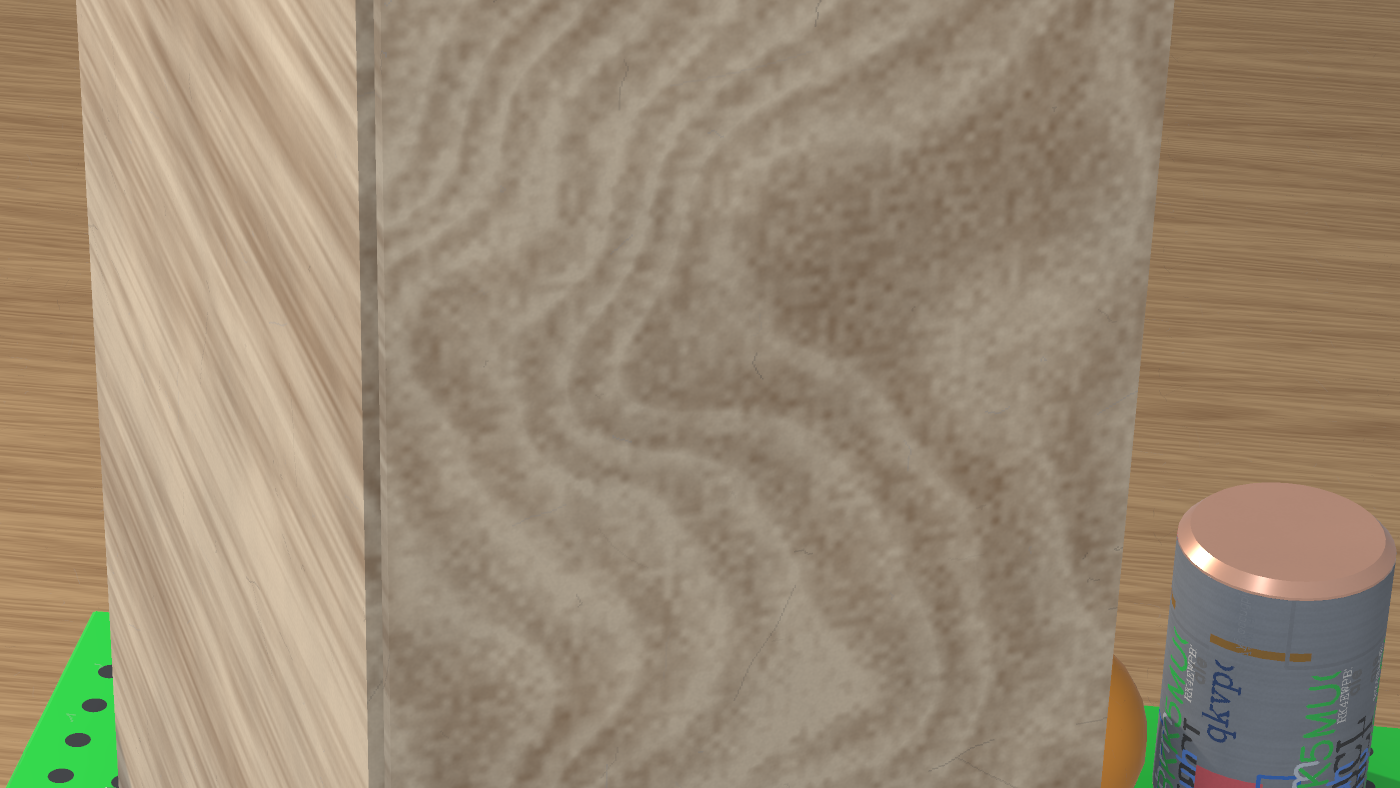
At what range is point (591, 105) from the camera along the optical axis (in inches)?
29.30

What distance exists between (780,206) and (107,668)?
69.7 centimetres

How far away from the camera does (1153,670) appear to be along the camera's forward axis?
10.145 feet

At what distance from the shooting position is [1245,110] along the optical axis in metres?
4.06

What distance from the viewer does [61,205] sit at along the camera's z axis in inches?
148.83

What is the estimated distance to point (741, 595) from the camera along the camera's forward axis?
31.93 inches

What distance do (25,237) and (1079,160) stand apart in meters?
3.02

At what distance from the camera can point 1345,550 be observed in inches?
50.96

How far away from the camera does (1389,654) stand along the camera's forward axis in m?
3.12

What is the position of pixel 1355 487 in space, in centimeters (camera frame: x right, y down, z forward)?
(57.3, 8.2, 336.1)

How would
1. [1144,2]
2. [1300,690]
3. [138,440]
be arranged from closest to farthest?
1. [1144,2]
2. [138,440]
3. [1300,690]

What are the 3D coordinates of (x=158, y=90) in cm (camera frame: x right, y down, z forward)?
(-13.2, -7.4, 94.0)

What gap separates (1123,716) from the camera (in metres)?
1.30

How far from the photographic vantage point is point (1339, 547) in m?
1.30

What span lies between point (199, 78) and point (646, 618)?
0.18 m

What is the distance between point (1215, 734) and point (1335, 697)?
43 millimetres

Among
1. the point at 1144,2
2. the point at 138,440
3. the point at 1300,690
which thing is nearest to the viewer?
the point at 1144,2

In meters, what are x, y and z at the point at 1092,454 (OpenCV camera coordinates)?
(0.084, 0.013, 0.824)

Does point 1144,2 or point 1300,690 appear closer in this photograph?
point 1144,2

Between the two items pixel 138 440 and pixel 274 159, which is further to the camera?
pixel 138 440

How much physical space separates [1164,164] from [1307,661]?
2.68 m

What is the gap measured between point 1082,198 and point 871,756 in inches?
5.38

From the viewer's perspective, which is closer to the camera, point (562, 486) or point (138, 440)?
point (562, 486)
